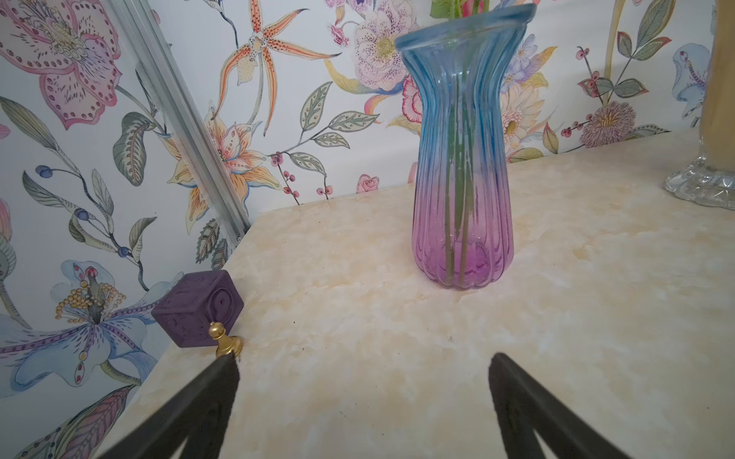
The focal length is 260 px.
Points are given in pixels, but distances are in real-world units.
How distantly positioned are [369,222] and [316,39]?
28.3 cm

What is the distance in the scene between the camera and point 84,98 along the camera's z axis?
0.326m

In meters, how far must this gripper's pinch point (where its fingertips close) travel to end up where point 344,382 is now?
0.143

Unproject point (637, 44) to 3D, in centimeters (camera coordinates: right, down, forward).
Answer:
(43.5, -26.8, 40.9)

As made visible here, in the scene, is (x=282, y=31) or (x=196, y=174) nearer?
(x=282, y=31)

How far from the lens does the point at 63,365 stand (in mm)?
257

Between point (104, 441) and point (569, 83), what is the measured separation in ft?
2.377

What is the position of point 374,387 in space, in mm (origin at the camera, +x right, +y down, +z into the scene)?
(9, 124, 208)

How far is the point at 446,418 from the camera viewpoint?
18.1cm

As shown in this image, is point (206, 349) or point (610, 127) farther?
point (610, 127)

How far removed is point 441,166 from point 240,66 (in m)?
0.390

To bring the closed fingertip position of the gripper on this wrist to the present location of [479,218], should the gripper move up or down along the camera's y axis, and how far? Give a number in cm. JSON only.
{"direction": "up", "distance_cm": 5.5}

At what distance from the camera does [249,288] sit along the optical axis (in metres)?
0.346

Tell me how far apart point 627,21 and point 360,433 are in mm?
630

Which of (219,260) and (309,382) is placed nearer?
(309,382)

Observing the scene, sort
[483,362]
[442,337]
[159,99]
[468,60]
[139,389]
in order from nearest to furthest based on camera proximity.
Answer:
1. [468,60]
2. [483,362]
3. [442,337]
4. [139,389]
5. [159,99]

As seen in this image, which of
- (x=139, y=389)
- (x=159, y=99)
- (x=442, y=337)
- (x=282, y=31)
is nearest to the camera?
(x=442, y=337)

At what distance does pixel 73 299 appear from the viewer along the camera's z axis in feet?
0.901

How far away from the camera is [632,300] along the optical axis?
0.222 m

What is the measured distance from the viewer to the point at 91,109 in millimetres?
331

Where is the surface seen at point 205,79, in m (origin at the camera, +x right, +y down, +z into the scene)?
(-0.271, -0.231, 0.439)

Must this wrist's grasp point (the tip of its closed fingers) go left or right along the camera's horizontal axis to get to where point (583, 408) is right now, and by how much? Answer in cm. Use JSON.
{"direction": "right", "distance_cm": 14.5}

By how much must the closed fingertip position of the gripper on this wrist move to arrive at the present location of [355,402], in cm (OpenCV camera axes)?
(-0.7, 8.1, 10.7)

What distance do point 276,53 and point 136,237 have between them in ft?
1.083

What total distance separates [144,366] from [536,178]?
2.023 ft

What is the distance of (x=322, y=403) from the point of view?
20.6 cm

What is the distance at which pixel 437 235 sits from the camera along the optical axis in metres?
0.248
